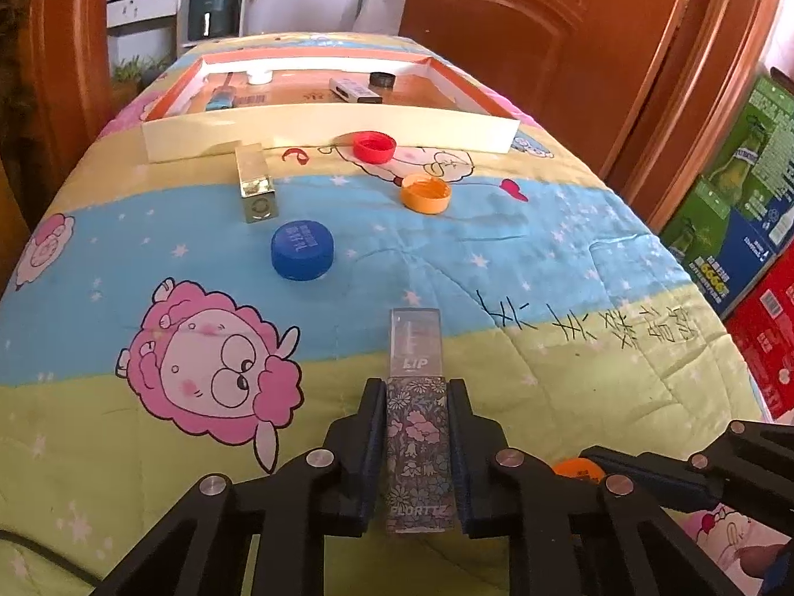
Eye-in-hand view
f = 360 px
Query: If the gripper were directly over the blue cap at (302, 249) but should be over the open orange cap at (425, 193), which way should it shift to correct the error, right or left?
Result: right
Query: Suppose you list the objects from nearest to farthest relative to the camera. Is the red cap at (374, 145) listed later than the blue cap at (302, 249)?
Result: yes
